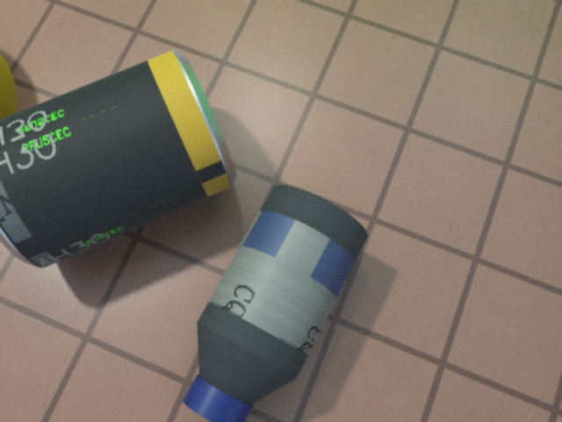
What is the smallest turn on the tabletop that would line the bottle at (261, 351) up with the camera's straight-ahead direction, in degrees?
32°
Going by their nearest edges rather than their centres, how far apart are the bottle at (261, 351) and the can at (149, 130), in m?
0.019 m
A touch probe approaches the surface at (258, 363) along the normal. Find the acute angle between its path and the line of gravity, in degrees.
38°
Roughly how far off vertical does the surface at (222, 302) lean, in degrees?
48°
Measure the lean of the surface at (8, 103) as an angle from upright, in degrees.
0°
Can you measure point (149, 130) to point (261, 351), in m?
0.108 m
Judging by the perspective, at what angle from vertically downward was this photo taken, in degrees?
16°
